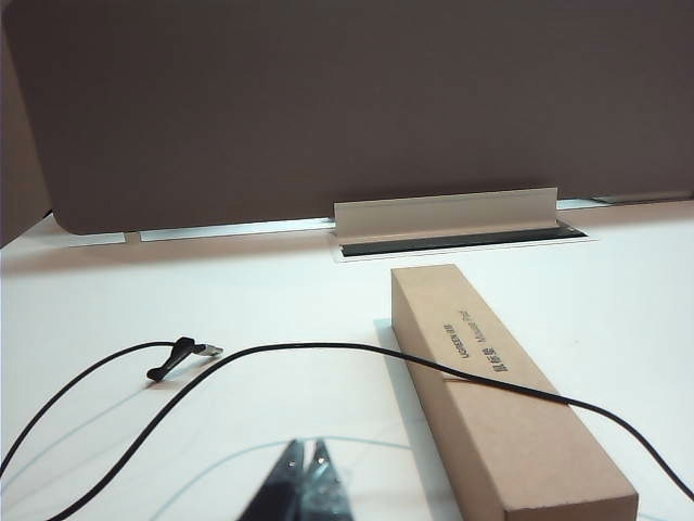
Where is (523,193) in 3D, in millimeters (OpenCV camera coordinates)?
(274, -112, 809)

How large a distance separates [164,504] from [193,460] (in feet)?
0.122

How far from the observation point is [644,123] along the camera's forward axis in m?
0.826

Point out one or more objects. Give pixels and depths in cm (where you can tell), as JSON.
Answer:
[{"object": "long brown cardboard box", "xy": [487, 402], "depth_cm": 29.4}, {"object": "black charging cable", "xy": [325, 346]}]

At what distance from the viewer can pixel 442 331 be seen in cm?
37.0

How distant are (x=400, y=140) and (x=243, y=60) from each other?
0.260 m

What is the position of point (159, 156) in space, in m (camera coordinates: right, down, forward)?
(-0.293, -0.157, 0.738)

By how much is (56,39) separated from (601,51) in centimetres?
78.4

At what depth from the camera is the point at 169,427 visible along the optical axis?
38.2 cm

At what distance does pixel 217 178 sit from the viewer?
0.763 m

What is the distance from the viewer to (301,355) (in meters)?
0.470

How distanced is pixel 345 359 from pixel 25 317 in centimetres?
38.1

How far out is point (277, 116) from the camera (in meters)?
0.736

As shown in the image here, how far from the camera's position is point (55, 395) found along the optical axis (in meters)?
0.422

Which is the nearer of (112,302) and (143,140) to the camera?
(112,302)

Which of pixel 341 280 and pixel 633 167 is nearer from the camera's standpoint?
pixel 341 280

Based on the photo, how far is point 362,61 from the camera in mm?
721
